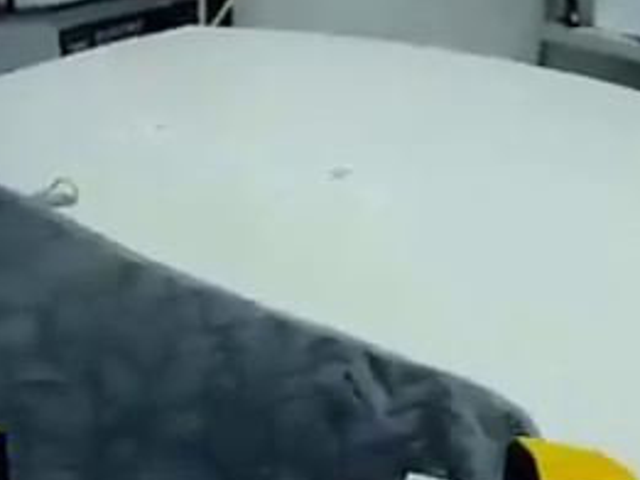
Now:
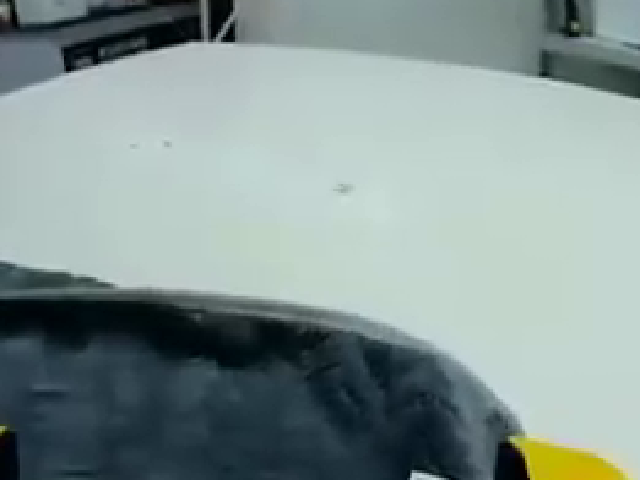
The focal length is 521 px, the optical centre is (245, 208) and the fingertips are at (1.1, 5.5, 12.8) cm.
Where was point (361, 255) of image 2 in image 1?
[361, 241]
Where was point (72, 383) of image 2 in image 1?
[63, 373]
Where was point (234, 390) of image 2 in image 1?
[227, 383]
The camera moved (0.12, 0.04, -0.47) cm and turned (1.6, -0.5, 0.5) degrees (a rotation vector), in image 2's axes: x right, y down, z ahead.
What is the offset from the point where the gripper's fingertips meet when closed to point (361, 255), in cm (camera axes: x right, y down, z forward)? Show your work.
In image 1: (361, 241)
Lens distortion: small
Corrected for the turn = (361, 241) rotated by (-1.6, 0.5, -0.5) degrees = (366, 255)
Parallax in x = 366 − 361 = 5 px, too small to triangulate
Estimated depth ≈ 31.6 cm
Right of the camera ≈ 7.2 cm
Down from the camera ≈ 2.9 cm
From the fingertips = (right, down, depth) − fingertips = (7.2, 2.9, 31.6) − (1.1, 5.5, 12.8) = (6.1, -2.6, 18.8) cm
Between the fingers? no
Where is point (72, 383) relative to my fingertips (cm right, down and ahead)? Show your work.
In image 1: (63, 373)
Lens distortion: too large to triangulate
Estimated depth ≈ 21.1 cm
Right of the camera ≈ -7.6 cm
Down from the camera ≈ 7.7 cm
From the fingertips = (right, down, depth) − fingertips = (-7.6, 7.7, 21.1) − (1.1, 5.5, 12.8) = (-8.7, 2.2, 8.3) cm
Between the fingers? no
